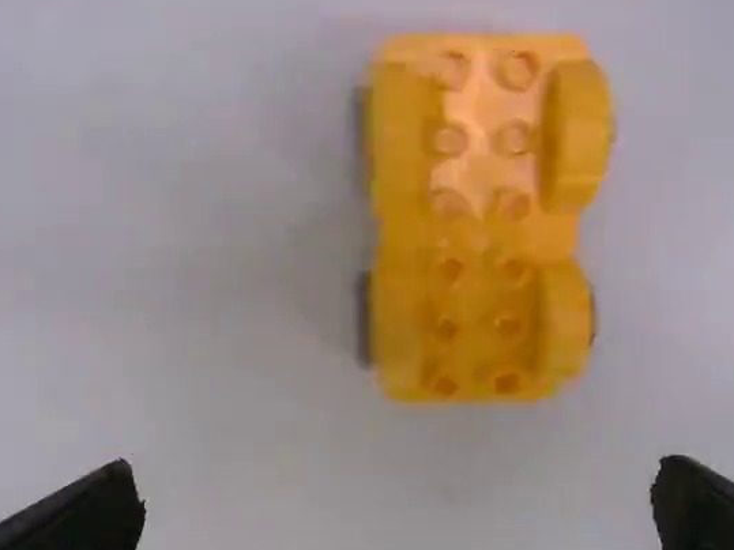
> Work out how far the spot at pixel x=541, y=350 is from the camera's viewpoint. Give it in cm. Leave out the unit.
13.4
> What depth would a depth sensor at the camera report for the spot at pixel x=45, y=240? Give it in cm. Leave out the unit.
15.9
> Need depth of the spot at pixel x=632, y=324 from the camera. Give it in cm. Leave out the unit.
16.3
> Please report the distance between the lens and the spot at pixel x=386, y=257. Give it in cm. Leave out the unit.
13.5
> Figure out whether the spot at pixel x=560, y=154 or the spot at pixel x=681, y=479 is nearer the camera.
spot at pixel x=681, y=479
